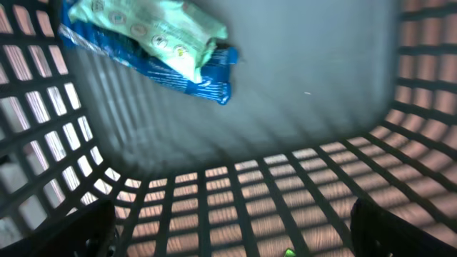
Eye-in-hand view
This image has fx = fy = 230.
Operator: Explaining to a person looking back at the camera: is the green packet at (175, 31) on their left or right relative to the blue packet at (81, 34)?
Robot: Left.
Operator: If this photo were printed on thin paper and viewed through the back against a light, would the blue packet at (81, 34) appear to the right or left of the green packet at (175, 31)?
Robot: Right.
